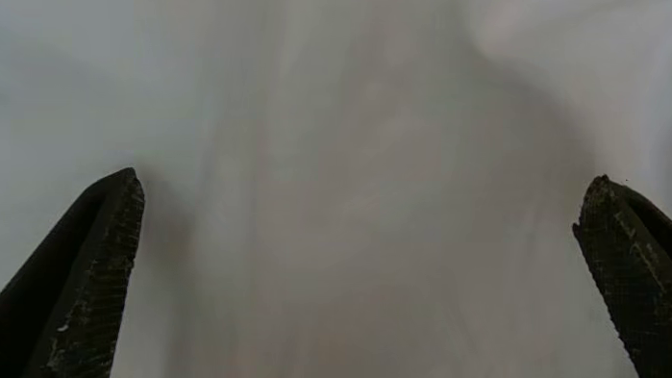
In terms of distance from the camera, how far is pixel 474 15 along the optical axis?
0.489ft

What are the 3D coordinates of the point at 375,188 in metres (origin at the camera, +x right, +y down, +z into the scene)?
(0.009, 0.000, 0.146)

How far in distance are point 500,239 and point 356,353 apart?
4.5 cm

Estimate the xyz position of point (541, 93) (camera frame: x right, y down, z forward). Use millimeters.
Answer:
(50, -23, 155)

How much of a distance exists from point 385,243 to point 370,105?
1.28 inches

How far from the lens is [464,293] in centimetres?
15.4

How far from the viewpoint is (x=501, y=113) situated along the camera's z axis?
0.500ft

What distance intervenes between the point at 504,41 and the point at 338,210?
0.186ft

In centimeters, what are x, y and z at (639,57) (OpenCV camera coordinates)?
(7.9, -3.4, 16.6)

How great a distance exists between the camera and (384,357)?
0.497 ft

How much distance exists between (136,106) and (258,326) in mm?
57

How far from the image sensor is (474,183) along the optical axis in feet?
0.500

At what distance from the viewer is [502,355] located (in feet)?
0.519

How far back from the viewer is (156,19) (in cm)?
13.1

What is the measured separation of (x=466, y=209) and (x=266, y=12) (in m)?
0.066

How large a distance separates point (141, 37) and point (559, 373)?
131 mm

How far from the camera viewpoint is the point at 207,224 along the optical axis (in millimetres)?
140

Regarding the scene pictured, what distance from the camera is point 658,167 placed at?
0.541 ft
